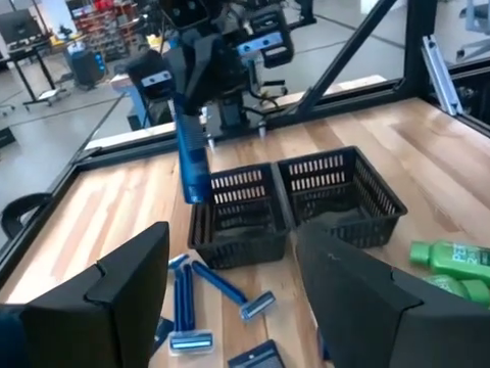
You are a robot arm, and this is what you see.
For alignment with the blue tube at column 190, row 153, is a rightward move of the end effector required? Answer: No.
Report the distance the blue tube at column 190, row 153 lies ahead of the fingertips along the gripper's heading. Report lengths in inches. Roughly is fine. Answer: 8 inches.
